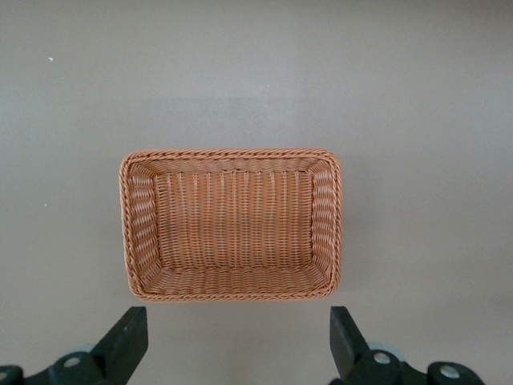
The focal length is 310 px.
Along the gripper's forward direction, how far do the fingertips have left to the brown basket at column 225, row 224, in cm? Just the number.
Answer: 37.9
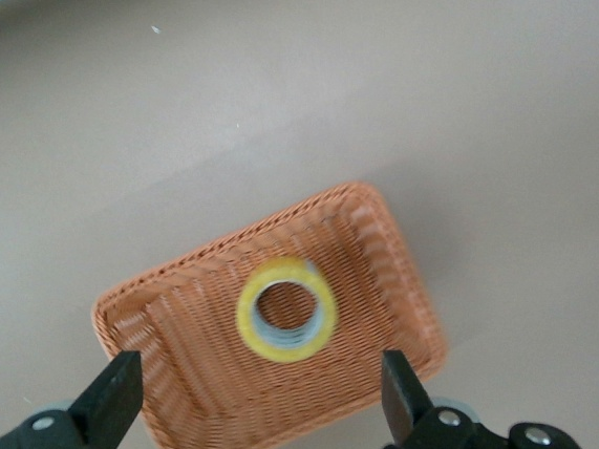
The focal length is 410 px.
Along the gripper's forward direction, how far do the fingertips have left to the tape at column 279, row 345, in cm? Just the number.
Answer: 28.6
